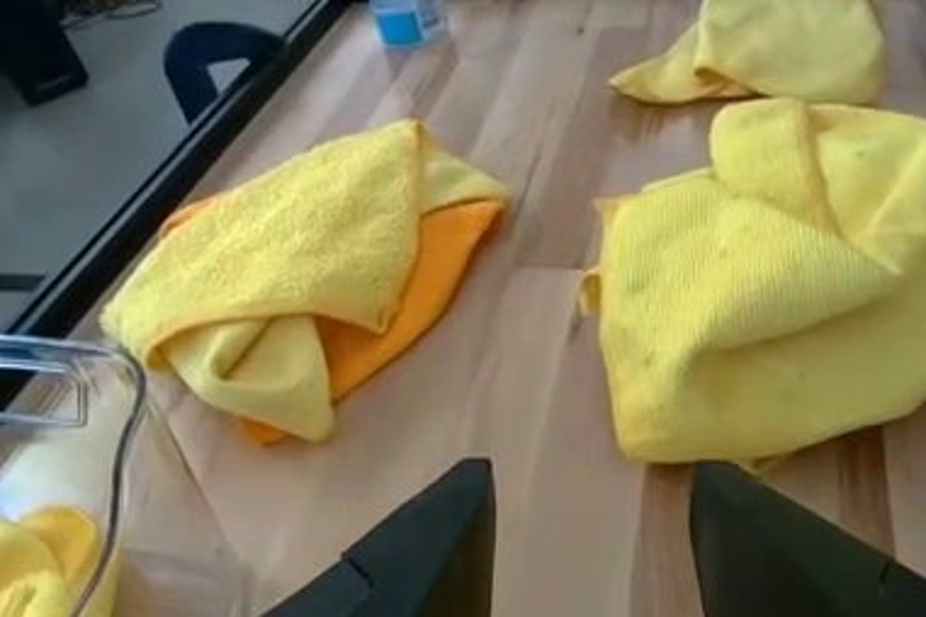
If the camera had to face the cloth at x=3, y=559 squarely, which way would it rotate, right or left? Left.
Would a gripper entering from the left border of the photo reach the cloth at x=3, y=559 sooner than one entering from the right border? Yes.
